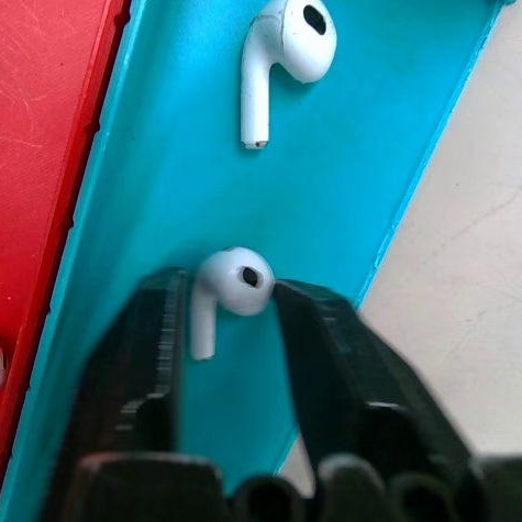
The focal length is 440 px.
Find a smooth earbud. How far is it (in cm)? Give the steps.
Location: (226, 289)
Endpoints: (190, 324), (263, 258)
Apparent size = sqrt((263 - 190)**2 + (324 - 258)**2) = 98 px
Actual size ~ 2.2 cm
Depth = focal length * actual size / apparent size = 440 * 2.2 / 98 = 9.9 cm
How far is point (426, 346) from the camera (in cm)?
12.8
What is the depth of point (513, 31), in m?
0.10
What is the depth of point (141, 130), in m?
0.10
